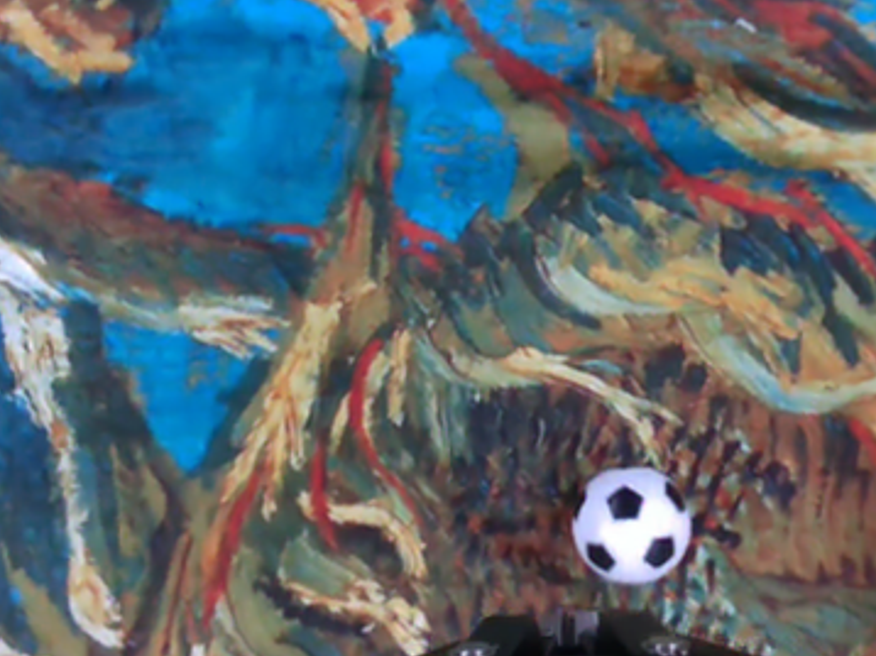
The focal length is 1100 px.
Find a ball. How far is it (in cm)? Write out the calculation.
Position in the image: (630, 517)
Endpoints: (573, 526), (691, 526)
Size in the image = 691 − 573 = 118 px
Real size ≈ 3.5 cm
Depth = focal length × real size / size in the image = 1100 × 3.5 / 118 = 32.6 cm
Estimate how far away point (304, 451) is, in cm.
35.6
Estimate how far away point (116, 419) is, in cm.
35.7
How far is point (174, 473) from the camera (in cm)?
35.7
